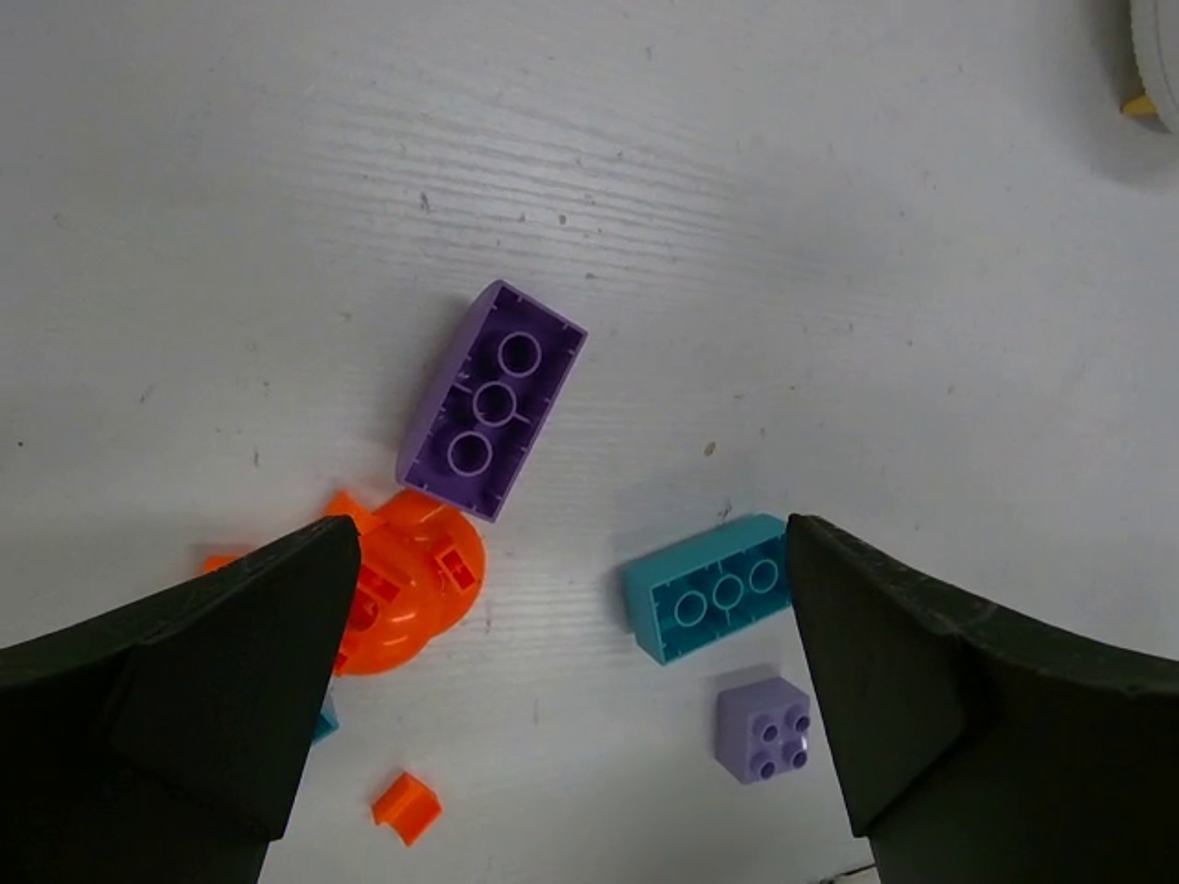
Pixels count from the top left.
**To make the long purple plastic brick at (485,406)'s bounding box enclose the teal plastic brick at (706,588) as well, do you extend it on the right or left side?**
right

**If I drag the teal plastic brick at (706,588) straight away from the long purple plastic brick at (485,406), which way does it move in the image, left or right?**
right

